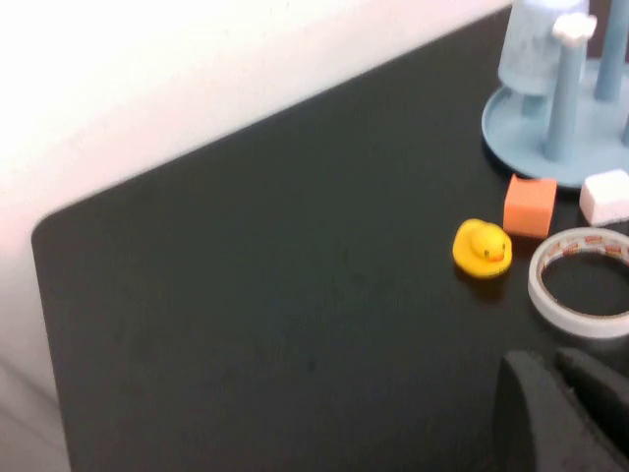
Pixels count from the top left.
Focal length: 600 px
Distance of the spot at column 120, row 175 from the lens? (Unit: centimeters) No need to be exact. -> 66
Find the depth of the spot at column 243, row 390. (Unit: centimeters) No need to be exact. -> 47
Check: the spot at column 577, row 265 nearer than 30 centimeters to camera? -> no
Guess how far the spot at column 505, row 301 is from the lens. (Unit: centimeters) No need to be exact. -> 48
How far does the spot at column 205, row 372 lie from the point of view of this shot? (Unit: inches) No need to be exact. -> 19
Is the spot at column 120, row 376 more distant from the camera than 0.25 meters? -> yes
